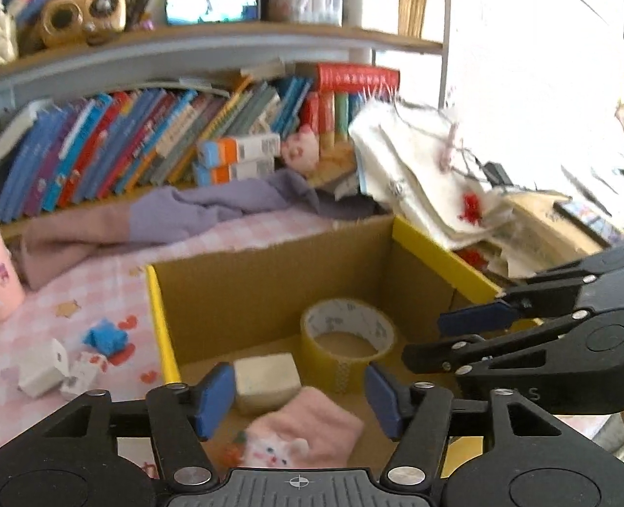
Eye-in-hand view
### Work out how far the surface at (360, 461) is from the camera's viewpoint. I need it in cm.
Its depth is about 24.2 centimetres.

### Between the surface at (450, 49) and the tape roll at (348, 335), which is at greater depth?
That would be the surface at (450, 49).

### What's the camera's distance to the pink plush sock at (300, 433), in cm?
It's about 24.1 centimetres away.

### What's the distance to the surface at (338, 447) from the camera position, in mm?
About 238 millimetres.

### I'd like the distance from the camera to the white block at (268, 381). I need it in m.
I'd say 0.278 metres.

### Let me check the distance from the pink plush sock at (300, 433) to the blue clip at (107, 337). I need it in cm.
Looks like 21.7 centimetres.

